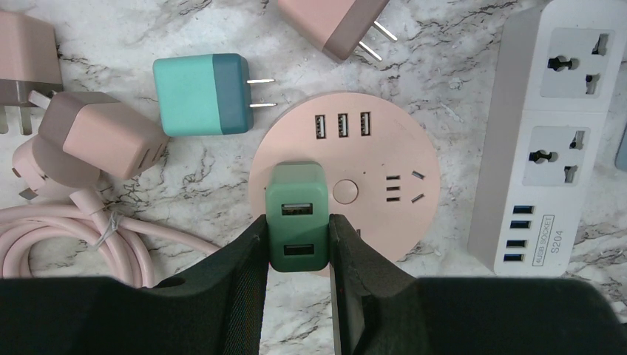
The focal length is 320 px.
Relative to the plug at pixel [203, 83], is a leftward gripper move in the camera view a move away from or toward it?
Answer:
toward
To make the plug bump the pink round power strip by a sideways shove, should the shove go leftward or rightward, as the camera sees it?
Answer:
rightward
